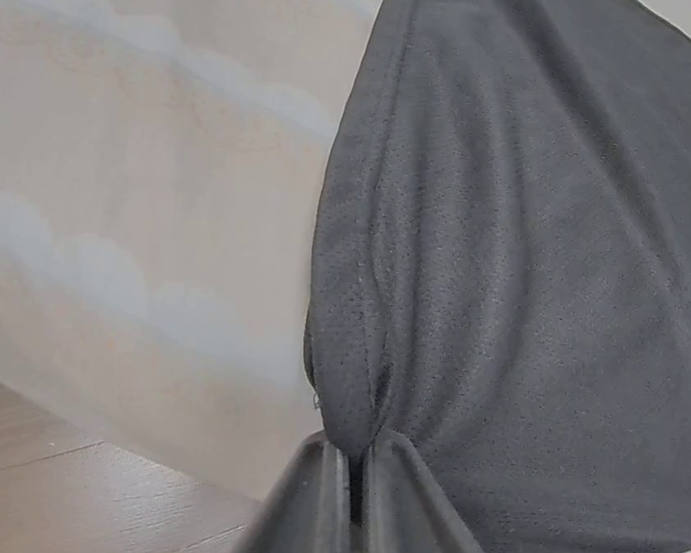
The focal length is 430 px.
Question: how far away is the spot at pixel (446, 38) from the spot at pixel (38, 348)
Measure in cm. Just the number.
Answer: 19.7

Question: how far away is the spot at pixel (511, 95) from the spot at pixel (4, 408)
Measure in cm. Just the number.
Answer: 57.2

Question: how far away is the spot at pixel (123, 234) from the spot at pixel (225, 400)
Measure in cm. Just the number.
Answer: 5.1

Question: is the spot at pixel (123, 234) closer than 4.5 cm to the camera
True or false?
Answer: false

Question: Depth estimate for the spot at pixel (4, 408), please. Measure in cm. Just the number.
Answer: 40.8

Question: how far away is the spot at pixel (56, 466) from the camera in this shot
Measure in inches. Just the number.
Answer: 16.1

